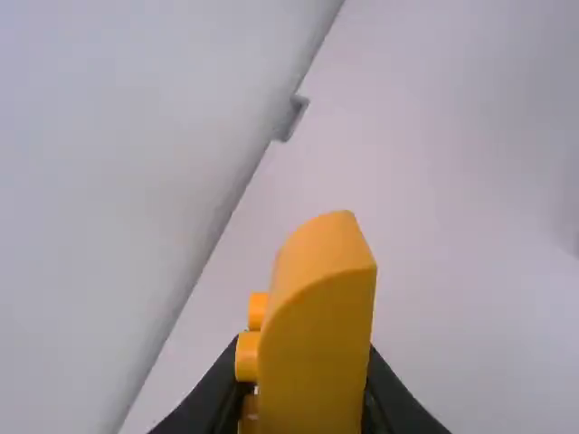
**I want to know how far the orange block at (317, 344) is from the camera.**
58 mm.

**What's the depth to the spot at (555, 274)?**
261 mm.

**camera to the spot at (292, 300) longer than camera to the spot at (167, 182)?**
Nope.

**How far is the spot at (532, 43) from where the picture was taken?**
318 mm.

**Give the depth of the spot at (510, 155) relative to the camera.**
302 mm.

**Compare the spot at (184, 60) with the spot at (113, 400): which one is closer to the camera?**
The spot at (184, 60).

